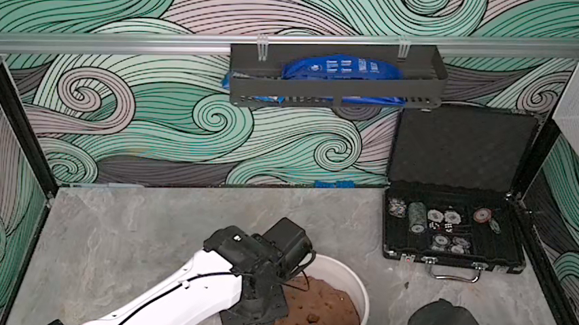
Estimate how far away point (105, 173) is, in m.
1.239
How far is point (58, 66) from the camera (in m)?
1.021
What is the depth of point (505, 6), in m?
0.938
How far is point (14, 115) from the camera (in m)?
1.072
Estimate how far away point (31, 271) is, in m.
1.071
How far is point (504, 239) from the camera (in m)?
1.113
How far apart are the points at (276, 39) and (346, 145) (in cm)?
33.1
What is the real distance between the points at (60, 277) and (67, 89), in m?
0.406
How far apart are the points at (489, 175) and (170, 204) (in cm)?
75.7
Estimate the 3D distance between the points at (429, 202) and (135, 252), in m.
0.690
